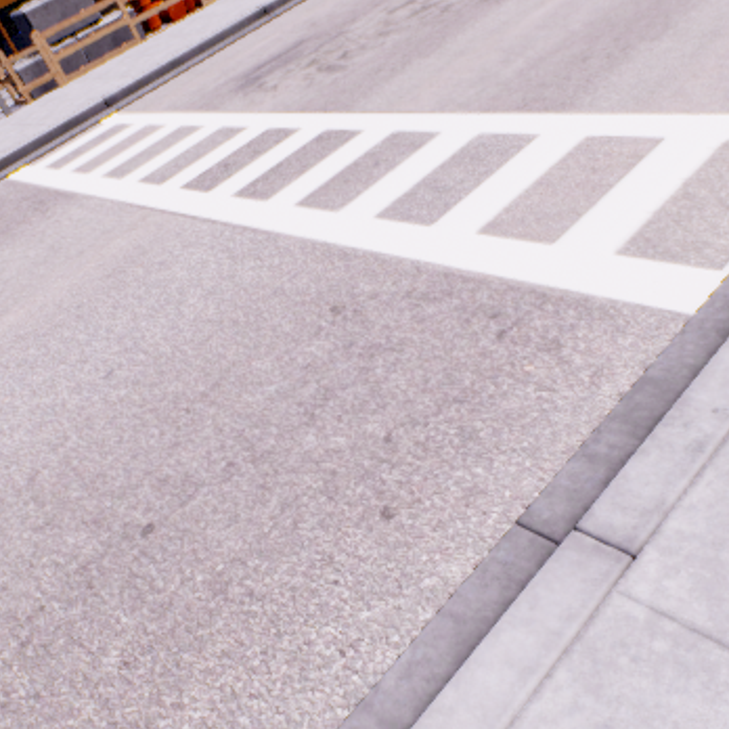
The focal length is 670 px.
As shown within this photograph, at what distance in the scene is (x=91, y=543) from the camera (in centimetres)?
476

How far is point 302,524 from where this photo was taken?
13.9ft

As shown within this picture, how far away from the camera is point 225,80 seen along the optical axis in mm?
14815

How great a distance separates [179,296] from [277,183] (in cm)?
249

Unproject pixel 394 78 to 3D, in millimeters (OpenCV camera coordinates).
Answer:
(468, -4283, 11009)

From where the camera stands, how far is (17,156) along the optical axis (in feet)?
49.9

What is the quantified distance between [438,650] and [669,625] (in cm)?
108

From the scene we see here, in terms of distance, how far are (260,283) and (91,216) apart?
5.02m

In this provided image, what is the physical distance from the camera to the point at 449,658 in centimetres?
313

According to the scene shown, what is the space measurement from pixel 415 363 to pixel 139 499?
235 centimetres

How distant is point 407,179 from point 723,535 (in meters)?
5.81

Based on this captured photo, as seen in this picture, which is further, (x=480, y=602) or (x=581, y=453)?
(x=581, y=453)

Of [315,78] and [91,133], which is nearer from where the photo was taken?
[315,78]

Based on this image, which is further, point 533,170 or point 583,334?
point 533,170

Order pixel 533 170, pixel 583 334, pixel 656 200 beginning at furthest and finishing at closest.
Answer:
pixel 533 170 → pixel 656 200 → pixel 583 334

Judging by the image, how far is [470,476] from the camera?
412 centimetres

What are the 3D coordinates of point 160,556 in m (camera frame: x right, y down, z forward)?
(-1.39, 1.32, 4.43)

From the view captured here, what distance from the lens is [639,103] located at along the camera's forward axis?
747 centimetres

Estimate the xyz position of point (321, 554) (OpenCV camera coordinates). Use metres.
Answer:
(-0.26, 1.18, 4.00)

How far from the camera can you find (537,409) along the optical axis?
4.39m

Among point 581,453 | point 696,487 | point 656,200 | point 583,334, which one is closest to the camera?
point 696,487

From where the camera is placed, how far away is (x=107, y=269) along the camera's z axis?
8849 millimetres

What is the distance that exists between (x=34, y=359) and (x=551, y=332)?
221 inches
